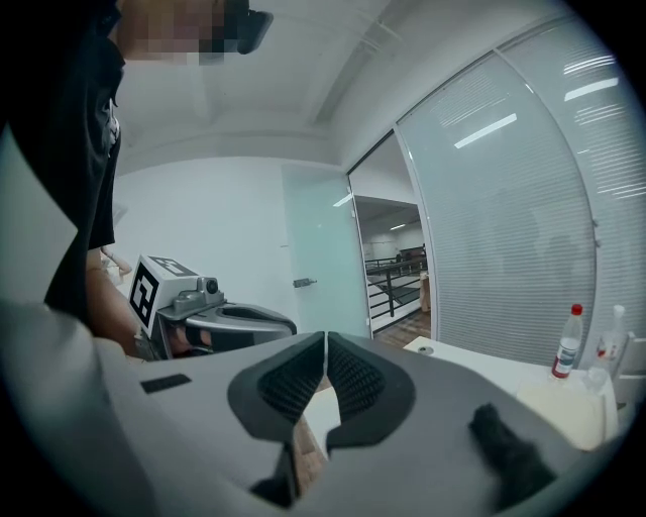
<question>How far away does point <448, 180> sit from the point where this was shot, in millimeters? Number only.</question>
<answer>840</answer>
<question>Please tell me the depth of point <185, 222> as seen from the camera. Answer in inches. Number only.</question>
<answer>46.6</answer>
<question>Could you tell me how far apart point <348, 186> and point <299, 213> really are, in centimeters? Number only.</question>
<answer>84.7</answer>
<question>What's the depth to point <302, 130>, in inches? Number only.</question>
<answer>74.3</answer>
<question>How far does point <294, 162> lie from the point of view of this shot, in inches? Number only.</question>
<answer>66.1</answer>
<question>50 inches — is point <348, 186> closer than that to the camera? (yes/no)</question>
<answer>no</answer>
